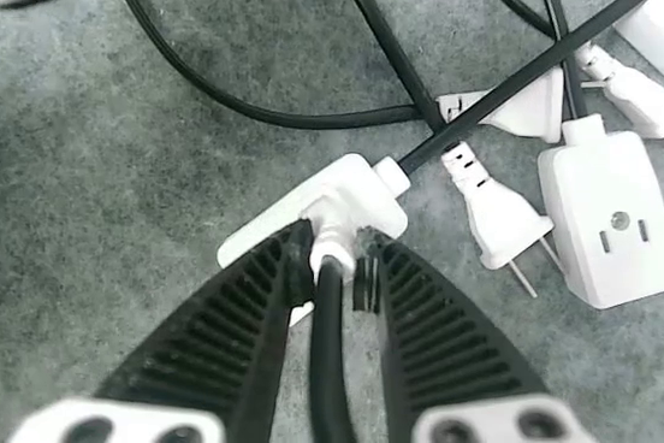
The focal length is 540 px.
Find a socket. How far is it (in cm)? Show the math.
Pixel: (609, 208)
Edges: (579, 118), (631, 300)
Size in the image = sqrt((631 - 579)**2 + (300 - 118)**2) = 189 px
Actual size ~ 5.7 cm
Distance from the camera = focal length * actual size / size in the image = 540 * 5.7 / 189 = 16.3 cm
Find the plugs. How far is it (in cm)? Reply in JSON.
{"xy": [499, 216], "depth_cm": 16.9}
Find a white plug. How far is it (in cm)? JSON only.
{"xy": [332, 241], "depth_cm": 12.1}
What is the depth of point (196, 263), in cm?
16.4
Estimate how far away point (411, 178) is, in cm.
17.5
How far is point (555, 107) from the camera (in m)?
0.172
